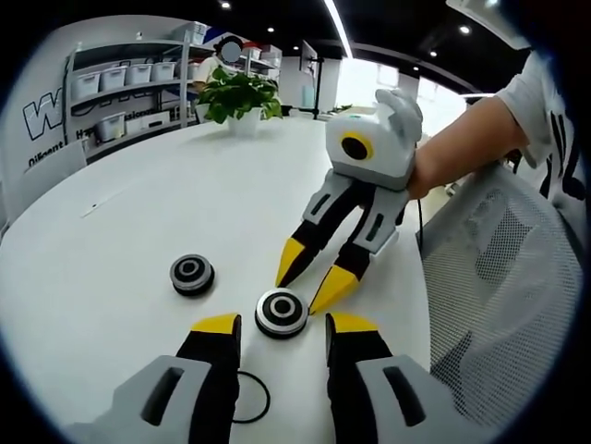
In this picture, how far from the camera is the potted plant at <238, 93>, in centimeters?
59.6 cm

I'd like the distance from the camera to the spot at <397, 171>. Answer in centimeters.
13.2 cm

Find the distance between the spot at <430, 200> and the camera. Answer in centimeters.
212.5 cm

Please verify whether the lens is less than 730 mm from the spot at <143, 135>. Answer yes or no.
no

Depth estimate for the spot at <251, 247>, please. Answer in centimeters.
22.2 cm

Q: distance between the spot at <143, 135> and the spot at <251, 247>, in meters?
2.695 m

